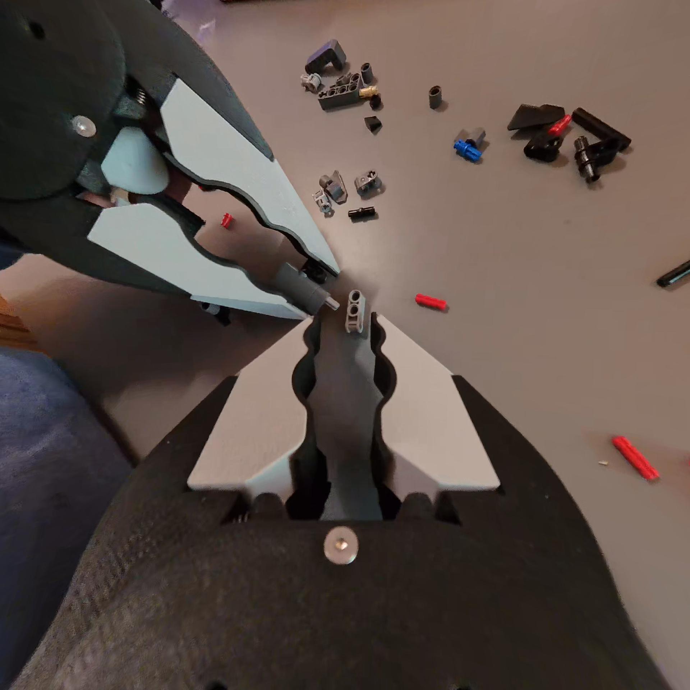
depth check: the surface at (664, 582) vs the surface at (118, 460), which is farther the surface at (118, 460)
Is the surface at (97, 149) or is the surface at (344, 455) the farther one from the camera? the surface at (344, 455)
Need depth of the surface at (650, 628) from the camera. ~3.9 in
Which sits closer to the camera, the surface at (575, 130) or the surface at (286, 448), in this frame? the surface at (286, 448)
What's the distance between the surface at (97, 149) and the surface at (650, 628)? ~10.1 in
